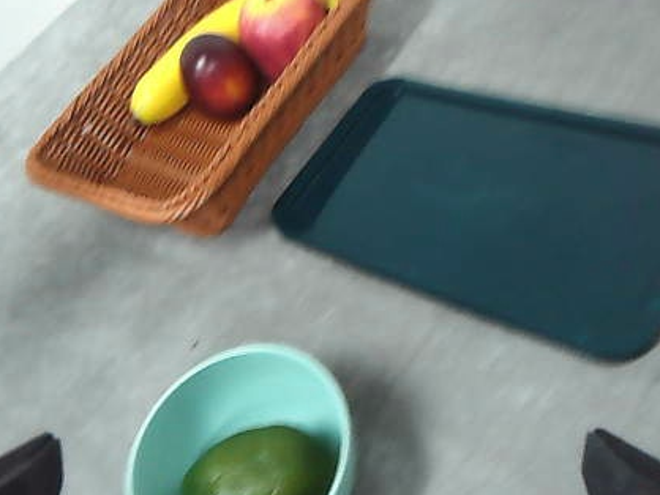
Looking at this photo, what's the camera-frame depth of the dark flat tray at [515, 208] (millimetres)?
It's 446 mm away.
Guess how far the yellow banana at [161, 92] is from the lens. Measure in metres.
That's 0.589 m.
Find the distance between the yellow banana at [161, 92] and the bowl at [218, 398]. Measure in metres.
That's roughly 0.296 m.
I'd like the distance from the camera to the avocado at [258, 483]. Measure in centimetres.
That's 34.3 cm.
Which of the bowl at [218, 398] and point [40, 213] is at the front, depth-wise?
Closer: the bowl at [218, 398]
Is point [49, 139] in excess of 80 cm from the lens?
nope
